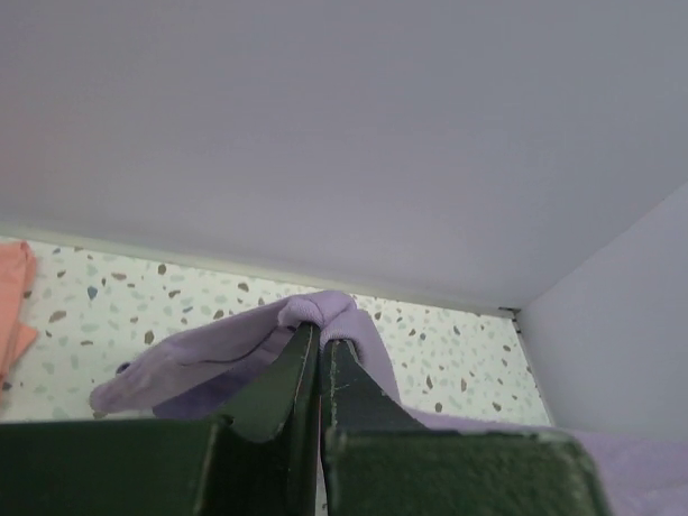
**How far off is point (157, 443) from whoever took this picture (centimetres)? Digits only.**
3.3

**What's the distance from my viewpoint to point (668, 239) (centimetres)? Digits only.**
74.6

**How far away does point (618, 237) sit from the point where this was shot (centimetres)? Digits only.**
82.6

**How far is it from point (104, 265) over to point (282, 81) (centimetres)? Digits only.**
37.9

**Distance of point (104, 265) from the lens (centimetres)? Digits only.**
64.5

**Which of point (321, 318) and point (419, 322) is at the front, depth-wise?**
point (321, 318)

